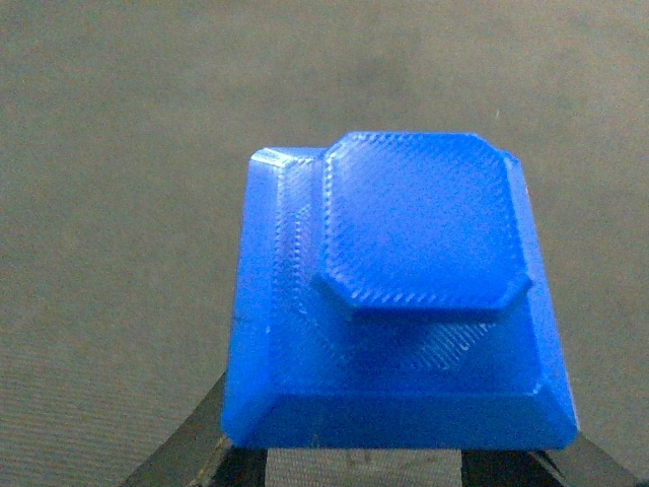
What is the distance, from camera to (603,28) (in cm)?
59.0

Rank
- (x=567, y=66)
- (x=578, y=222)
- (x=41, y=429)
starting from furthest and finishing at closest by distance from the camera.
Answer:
1. (x=567, y=66)
2. (x=578, y=222)
3. (x=41, y=429)

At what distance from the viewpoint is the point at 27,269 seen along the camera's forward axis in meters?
0.258

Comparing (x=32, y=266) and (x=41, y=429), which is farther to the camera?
(x=32, y=266)

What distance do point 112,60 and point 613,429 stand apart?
540 millimetres

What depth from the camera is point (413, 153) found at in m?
0.066

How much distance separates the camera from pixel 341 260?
55mm

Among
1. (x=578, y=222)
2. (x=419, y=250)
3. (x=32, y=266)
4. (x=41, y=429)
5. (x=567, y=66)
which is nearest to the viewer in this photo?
(x=419, y=250)

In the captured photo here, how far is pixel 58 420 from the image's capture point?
20.2cm

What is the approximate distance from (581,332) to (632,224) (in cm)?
12.9

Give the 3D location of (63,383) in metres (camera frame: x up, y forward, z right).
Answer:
(-0.068, 0.214, -0.142)

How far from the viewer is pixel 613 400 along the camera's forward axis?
0.745 feet

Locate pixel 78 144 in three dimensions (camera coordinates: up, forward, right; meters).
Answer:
(0.093, 0.344, -0.215)

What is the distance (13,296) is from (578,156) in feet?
1.497

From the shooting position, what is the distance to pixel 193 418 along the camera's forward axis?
72 mm

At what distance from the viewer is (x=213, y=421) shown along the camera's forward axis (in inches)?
2.69

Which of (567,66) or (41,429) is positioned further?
(567,66)

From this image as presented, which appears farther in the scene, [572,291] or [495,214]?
[572,291]

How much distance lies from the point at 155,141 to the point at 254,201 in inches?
13.01

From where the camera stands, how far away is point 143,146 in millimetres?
347

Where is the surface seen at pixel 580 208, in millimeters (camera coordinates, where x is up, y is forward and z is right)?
(37, 332, 201)

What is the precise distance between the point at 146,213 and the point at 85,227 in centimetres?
4.1

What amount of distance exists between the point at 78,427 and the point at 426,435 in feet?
0.673
